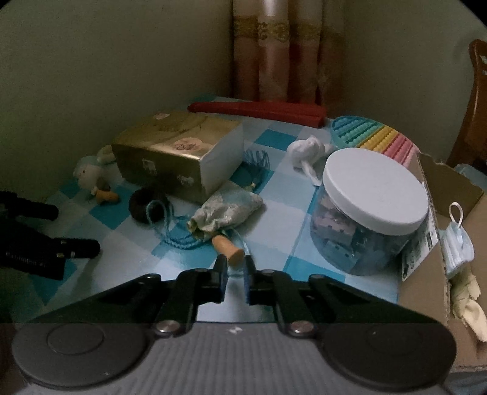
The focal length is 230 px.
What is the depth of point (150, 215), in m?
0.215
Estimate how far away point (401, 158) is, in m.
0.309
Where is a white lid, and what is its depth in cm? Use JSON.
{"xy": [371, 209], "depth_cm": 13.7}
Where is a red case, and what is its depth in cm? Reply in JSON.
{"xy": [258, 110], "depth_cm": 41.2}
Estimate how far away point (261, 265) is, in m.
0.189
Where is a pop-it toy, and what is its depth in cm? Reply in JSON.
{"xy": [374, 137], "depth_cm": 35.6}
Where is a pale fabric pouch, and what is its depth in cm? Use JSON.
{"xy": [227, 211], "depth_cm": 20.9}
